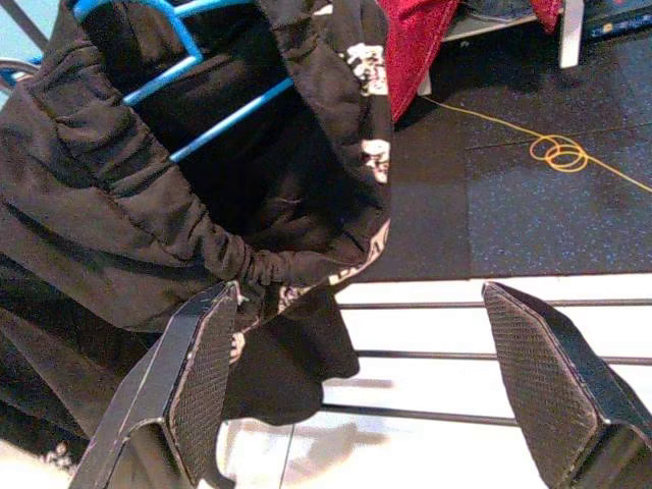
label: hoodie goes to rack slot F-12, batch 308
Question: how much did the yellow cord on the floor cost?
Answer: can't tell from the photo

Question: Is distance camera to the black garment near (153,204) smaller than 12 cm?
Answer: no

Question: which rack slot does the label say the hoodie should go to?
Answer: the label says it should go to rack slot F-12.

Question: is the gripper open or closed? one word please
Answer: open

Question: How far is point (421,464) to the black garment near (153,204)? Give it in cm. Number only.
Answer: 69.1

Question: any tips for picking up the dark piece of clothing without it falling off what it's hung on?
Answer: lift it by the hanger and keep it level so the fabric doesn't slip off.

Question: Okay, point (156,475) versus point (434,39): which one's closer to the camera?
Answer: point (156,475)

